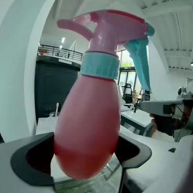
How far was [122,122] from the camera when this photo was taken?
1100 mm

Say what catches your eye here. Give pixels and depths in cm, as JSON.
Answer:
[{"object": "bottle", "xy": [90, 116], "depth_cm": 6.6}]

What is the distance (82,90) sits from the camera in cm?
6.9

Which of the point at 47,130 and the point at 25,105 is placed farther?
the point at 47,130

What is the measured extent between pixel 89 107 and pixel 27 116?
42.8cm

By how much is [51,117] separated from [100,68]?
55.9 centimetres

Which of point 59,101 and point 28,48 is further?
point 59,101

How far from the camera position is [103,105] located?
0.07 metres

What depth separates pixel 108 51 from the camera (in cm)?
6.6

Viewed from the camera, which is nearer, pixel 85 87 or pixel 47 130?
pixel 85 87

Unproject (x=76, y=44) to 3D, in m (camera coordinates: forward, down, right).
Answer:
(5.374, -4.575, -1.618)

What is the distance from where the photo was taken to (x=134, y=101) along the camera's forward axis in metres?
2.64

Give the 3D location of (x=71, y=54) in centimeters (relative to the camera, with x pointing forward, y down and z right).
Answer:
(541.1, -370.4, -198.8)

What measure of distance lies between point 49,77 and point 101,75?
0.65 metres

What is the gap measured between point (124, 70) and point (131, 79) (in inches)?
37.66

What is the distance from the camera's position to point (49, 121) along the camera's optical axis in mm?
474

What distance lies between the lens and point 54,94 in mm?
600

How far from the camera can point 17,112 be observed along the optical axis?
227 mm
